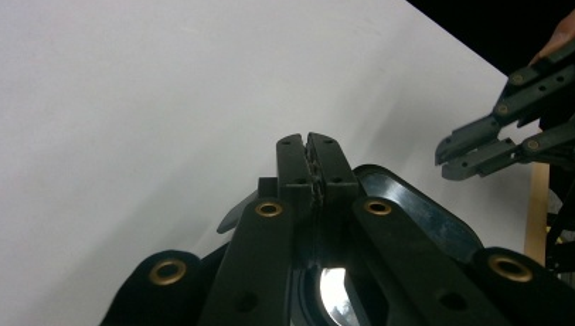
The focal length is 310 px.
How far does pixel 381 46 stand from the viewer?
13.33 inches

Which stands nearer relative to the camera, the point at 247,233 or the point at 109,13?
the point at 247,233

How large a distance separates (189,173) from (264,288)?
151 mm

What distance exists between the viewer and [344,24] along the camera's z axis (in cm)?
33.2

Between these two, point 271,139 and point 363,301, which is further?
point 271,139

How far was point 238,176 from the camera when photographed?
0.668 ft

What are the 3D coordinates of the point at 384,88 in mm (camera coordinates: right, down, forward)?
(96, -73, 305)

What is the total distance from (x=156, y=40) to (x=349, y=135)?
6.60 inches

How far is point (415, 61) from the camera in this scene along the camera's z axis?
350mm

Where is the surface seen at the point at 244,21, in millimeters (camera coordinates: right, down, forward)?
(-39, -126, 275)

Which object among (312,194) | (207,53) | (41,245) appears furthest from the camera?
(207,53)

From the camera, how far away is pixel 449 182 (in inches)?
10.95

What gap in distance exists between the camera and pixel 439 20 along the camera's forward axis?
1.468 ft

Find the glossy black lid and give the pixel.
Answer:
(421,209)

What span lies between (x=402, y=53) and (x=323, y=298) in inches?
12.75

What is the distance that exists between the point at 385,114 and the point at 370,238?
0.242 metres

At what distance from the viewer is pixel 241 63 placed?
0.251 m

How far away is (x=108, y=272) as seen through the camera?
0.153 m
